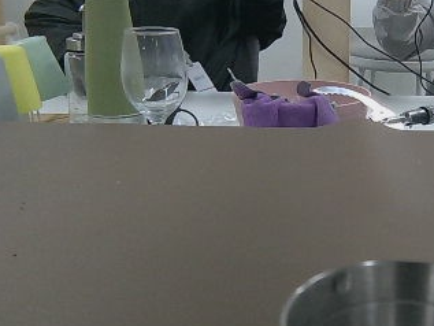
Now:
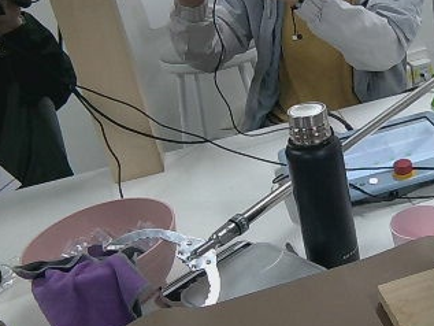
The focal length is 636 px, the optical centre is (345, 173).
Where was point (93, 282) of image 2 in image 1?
[295, 112]
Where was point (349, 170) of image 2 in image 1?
out of view
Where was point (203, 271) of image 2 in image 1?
hidden
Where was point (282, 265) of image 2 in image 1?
out of view
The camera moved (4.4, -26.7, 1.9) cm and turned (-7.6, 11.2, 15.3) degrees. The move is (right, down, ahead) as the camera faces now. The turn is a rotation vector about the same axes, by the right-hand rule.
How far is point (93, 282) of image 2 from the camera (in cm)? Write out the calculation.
Same point in image 1: (295, 112)
Lens distortion: small
With the camera's turn undone = (295, 112) rotated by (7.6, -11.2, -15.3) degrees = (138, 56)
Parallax in y = 56 - 282 = -226 px
Pixels from centre = 56 - 173 = -117 px
Depth = (focal length * move down - pixels from centre * move ahead) / parallax = (636 * (-26.7) - (-117) * 1.9) / (-226) = (-16981.2 - (-222.3)) / (-226) = -16758.9 / (-226) = 74.2 cm
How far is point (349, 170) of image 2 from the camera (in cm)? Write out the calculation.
Same point in image 1: out of view, so can't triangulate
Depth: about 101.9 cm
